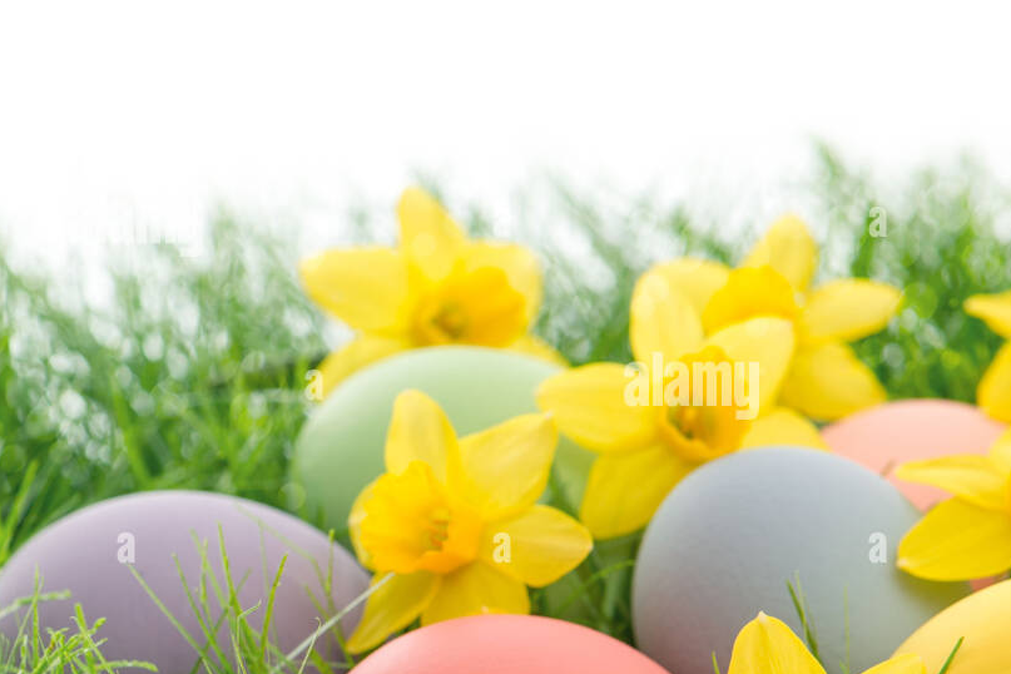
**Question:** How far would I have to move to get from the purple easter egg @ (x=181, y=593) to the surface at (x=659, y=578) in a straight line in centimetres? Number only.
**Answer:** 7.4

**Question:** How much distance lies between the surface at (x=842, y=604) and the green easter egg @ (x=460, y=396), point to point in centimetres? Number only.
**Answer:** 8.6

**Question:** Estimate the camera's range to the purple easter egg @ (x=181, y=593). I need it in centimetres. Number only.
**Answer:** 37.5

**Question:** Is the green easter egg @ (x=460, y=396) out past 70 cm from the camera?
**Answer:** nope

**Question:** What depth would a depth sensor at the camera report for the surface at (x=906, y=549) in centimetres? Number only.
**Answer:** 36.5

